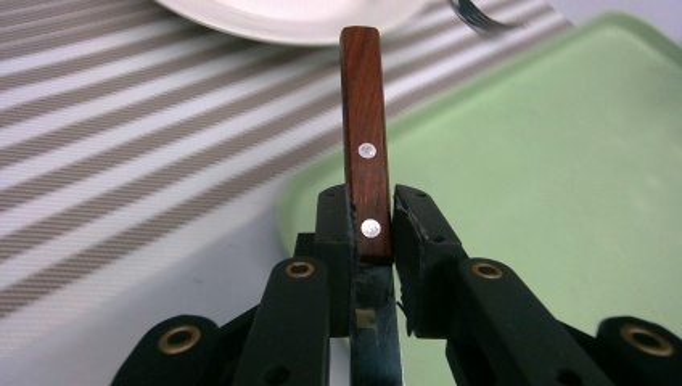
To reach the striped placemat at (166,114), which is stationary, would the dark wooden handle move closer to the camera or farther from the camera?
Farther.
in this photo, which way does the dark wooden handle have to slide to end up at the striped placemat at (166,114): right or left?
Left.
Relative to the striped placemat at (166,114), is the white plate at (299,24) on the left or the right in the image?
Right.
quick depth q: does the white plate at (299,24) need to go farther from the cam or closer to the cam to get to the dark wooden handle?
Closer.
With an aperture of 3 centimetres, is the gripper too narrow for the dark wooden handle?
No.
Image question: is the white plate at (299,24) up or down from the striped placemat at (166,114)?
Up.
